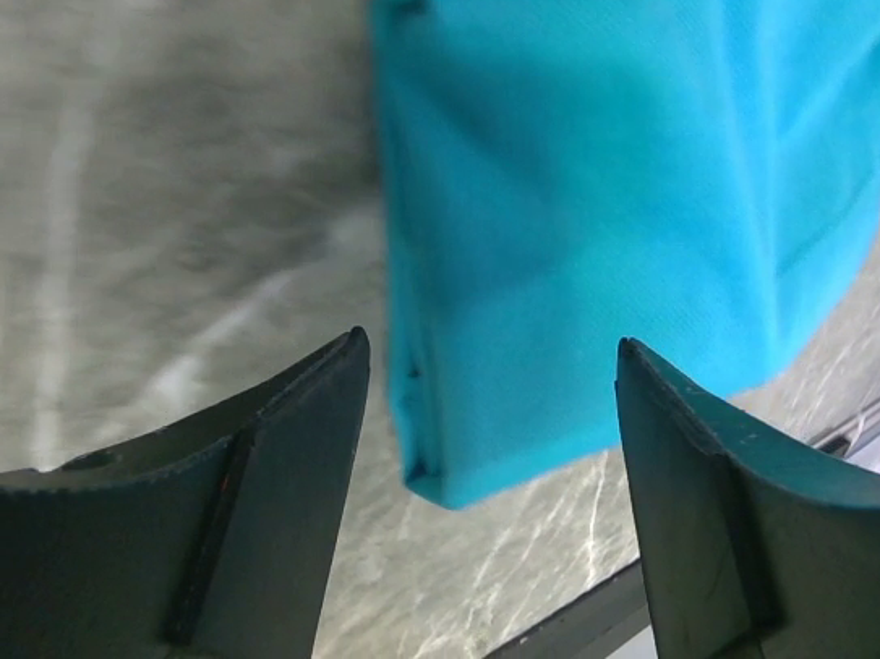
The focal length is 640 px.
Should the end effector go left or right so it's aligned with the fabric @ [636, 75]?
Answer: right
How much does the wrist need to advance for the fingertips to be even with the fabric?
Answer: around 2.4 inches
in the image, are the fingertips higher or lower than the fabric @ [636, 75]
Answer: lower
